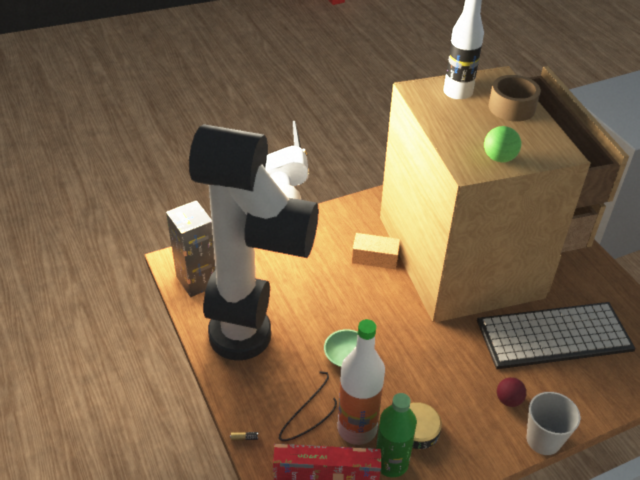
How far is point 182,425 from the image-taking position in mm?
2551

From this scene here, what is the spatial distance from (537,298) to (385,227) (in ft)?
1.286

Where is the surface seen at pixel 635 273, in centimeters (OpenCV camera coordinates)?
(122.6, 13.0, 307.9)

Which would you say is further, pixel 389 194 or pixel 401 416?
pixel 389 194

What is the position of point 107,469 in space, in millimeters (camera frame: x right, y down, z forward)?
(-653, 705, 2434)

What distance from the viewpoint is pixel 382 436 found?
1.364m

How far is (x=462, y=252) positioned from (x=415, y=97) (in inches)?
13.22

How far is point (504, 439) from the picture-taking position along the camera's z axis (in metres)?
1.495

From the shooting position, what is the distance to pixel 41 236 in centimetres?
315.6

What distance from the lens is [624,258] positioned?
3.137 m

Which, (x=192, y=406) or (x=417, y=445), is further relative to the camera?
(x=192, y=406)

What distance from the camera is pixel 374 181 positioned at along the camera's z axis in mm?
3442

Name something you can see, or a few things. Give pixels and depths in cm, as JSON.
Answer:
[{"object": "box", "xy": [325, 463], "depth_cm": 135.0}, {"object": "ball", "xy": [502, 144], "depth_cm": 143.5}]

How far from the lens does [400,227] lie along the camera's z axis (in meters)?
1.792

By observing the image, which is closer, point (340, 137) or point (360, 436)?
point (360, 436)

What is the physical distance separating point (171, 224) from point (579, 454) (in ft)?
5.220

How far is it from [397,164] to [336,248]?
0.256 meters

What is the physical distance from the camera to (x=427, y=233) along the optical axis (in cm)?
162.9
